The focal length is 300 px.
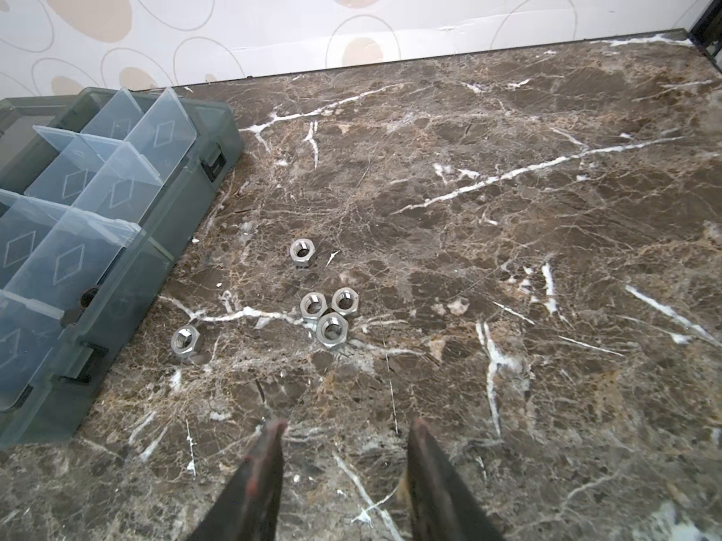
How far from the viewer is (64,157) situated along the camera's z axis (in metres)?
0.267

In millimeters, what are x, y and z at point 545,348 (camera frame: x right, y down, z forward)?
(129, 51, 223)

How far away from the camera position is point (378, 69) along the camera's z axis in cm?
38.6

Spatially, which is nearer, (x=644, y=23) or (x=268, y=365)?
(x=268, y=365)

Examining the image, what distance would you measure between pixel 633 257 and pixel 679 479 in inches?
5.53

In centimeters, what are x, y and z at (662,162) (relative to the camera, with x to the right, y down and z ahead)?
(27.1, -9.1, 29.0)

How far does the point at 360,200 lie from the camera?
29.3cm

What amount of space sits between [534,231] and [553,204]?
3.4 cm

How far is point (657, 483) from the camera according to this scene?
186mm

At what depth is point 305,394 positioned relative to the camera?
0.217 meters

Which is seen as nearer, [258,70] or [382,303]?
[382,303]

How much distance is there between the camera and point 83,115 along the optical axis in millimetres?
330

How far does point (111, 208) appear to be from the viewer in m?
0.259

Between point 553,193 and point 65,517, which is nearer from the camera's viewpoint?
point 65,517

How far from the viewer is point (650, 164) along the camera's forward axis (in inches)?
11.38

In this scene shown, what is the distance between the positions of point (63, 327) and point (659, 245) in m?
0.478

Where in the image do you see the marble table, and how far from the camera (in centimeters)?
(521, 225), 27.0 centimeters

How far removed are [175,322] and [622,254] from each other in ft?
1.198
